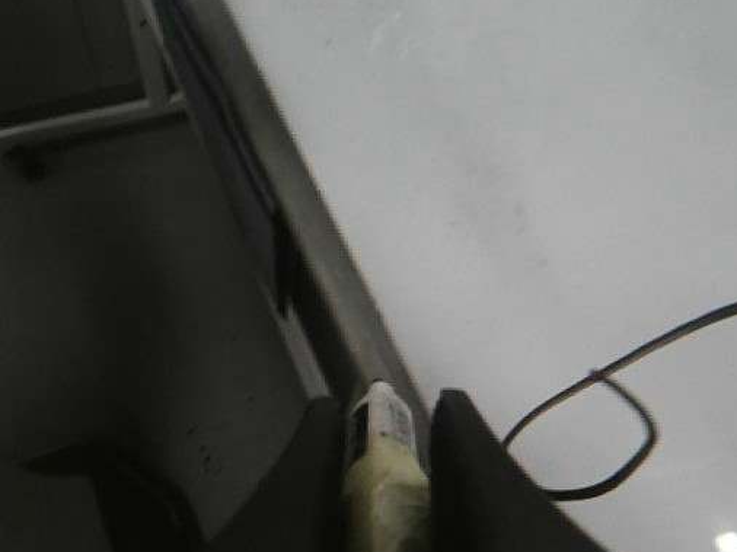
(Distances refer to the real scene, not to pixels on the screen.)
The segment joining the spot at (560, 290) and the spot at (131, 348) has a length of 1072 millimeters.
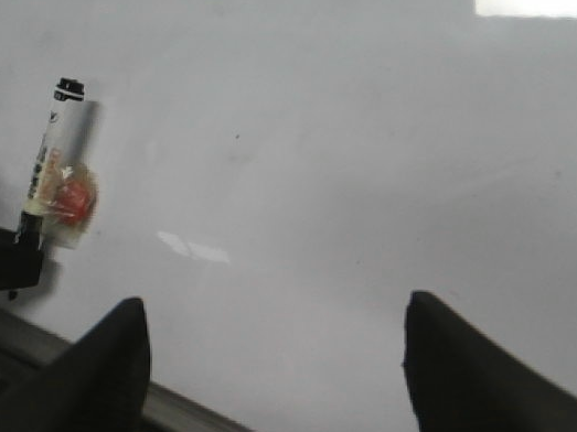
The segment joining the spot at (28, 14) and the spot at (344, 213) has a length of 258 millimeters.
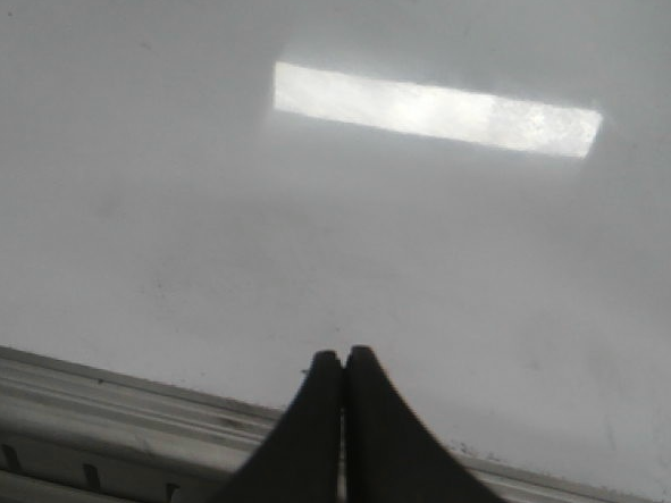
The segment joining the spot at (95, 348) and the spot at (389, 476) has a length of 185 millimeters.
